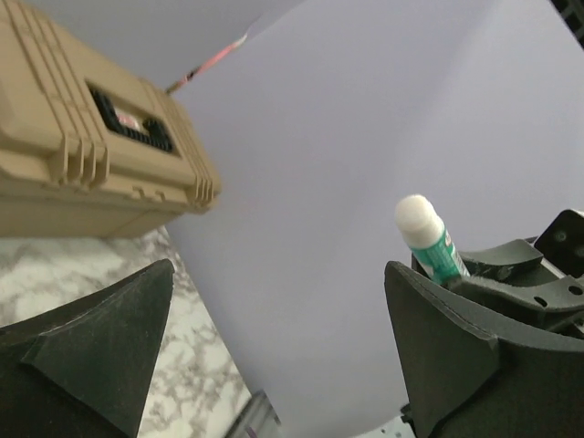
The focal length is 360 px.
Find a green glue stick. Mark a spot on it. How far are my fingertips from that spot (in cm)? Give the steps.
Where the fingertips would meet: pixel (278, 268), depth ≈ 14.9 cm
Green glue stick: pixel (424, 233), depth ≈ 16.6 cm
Ahead = object depth - fingertip depth = 16.6 - 14.9 = 1.7 cm
Right of the fingertips ≈ 6.7 cm
Down from the fingertips ≈ -1.4 cm
Straight-line distance = √(ahead² + right² + down²) = √(1.7² + 6.7² + (-1.4)²) = 7.1 cm
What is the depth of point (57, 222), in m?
0.493
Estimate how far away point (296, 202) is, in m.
0.823
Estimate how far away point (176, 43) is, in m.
0.765
